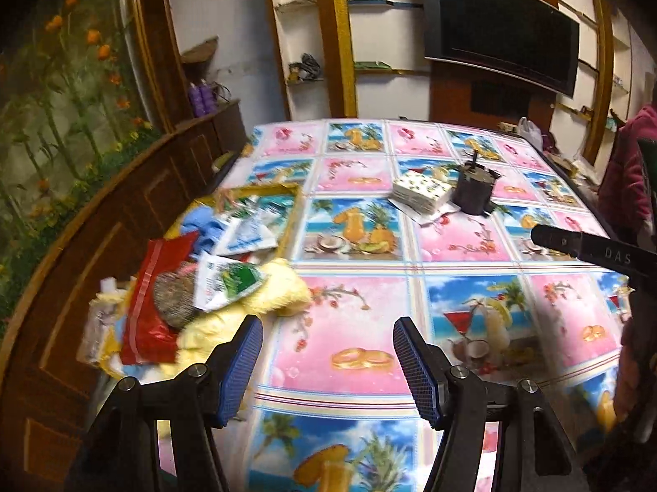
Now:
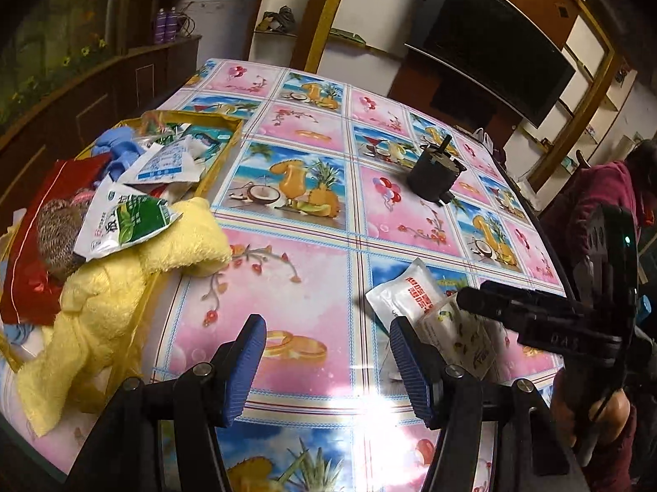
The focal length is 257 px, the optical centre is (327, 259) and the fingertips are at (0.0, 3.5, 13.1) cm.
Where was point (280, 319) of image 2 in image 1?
[355, 339]
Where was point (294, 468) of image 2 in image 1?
[365, 453]
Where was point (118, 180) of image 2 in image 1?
[213, 253]
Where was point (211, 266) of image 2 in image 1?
[297, 306]
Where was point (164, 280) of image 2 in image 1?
[263, 320]
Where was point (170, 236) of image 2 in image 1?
[264, 289]
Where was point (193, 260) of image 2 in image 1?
[283, 304]
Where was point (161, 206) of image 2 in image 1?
[252, 269]
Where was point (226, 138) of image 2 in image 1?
[291, 203]
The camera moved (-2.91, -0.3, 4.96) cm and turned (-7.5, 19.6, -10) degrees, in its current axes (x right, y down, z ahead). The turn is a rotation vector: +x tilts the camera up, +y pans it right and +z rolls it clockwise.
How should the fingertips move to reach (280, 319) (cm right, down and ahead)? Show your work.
In image 1: (355, 339)
Lens distortion: too large to triangulate
Depth by eye ~ 17.6 cm
Right of the camera = (x - centre x) * depth / focal length = (280 - 327) * 17.6 / 257 = -3.2 cm
Down from the camera = (y - centre y) * depth / focal length = (319 - 259) * 17.6 / 257 = 4.1 cm
From the fingertips = (right, down, depth) - fingertips = (-3.2, 4.1, 17.6) - (0.0, 3.5, 13.1) = (-3.2, 0.6, 4.5) cm
Between the fingers? no
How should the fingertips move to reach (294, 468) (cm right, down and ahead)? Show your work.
In image 1: (365, 453)
Lens distortion: too large to triangulate
Depth by eye ~ 11.5 cm
Right of the camera ~ -1.9 cm
Down from the camera ~ 12.5 cm
From the fingertips = (right, down, depth) - fingertips = (-1.9, 12.5, 11.5) - (0.0, 3.5, 13.1) = (-1.9, 9.0, -1.6) cm
Between the fingers? no
